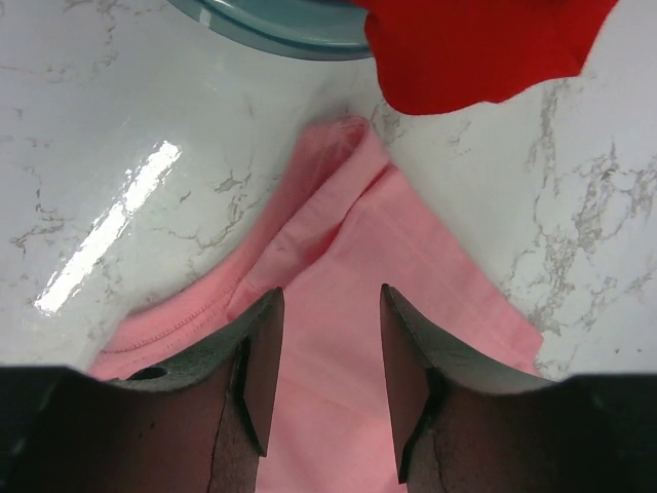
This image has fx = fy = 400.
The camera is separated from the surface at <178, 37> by 7.3 inches.
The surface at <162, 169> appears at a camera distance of 7.7 inches.
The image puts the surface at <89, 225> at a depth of 7.6 inches.
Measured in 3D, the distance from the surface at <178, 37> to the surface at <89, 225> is 3.9 inches.
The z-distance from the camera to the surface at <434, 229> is 8.9 inches.
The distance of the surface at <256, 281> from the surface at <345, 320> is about 2.0 inches.
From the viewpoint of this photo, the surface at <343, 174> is 7.7 inches away.
